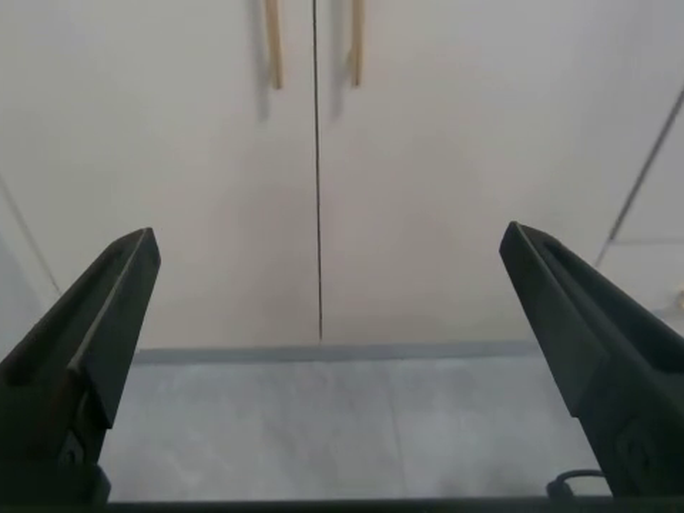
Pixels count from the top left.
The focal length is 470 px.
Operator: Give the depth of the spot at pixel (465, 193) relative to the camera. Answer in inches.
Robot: roughly 23.7 in
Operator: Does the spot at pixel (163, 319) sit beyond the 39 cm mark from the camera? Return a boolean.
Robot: true
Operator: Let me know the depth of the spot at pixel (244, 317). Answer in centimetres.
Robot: roughly 71.9 cm
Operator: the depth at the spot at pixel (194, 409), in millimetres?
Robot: roughly 792 mm
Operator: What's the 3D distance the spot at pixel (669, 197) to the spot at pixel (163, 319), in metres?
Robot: roughly 0.722 m
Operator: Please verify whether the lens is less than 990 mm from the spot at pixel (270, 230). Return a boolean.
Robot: true
